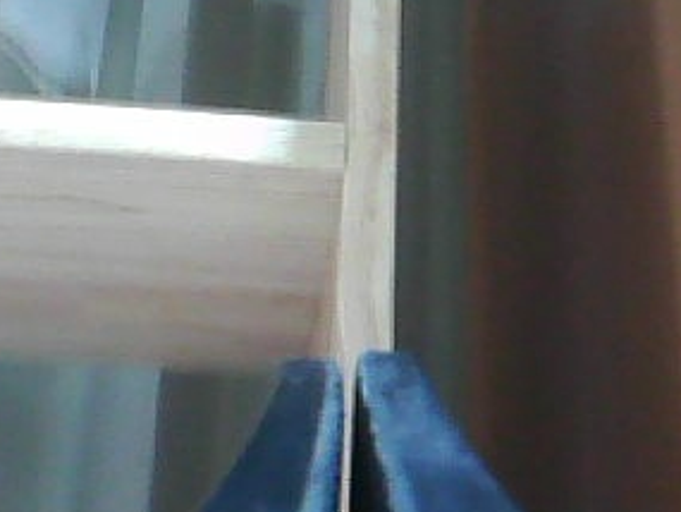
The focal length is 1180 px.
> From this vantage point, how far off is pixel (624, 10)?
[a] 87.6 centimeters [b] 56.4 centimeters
b
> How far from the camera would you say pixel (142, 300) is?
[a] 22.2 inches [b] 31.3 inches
a
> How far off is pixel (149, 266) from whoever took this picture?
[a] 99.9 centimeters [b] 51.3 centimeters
b
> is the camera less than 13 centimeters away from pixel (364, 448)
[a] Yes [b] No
a
